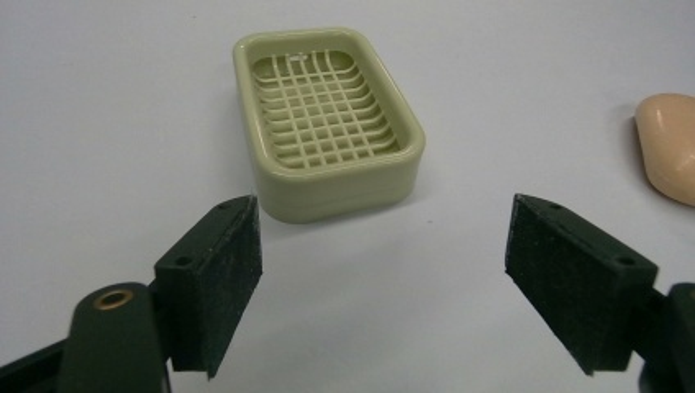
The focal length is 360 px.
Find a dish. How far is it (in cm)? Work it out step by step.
Pixel: (328, 120)
Edge pixels: (248, 134), (407, 104)
Span in pixels = √((407 − 248)² + (134 − 104)²) = 162 px
Physical span ≈ 8.4 cm
Distance from the camera = focal length × physical span / span in pixels = 360 × 8.4 / 162 = 18.7 cm
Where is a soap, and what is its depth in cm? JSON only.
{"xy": [667, 148], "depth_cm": 20.7}
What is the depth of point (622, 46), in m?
0.312
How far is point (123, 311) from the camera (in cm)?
6.1
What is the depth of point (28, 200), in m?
0.174
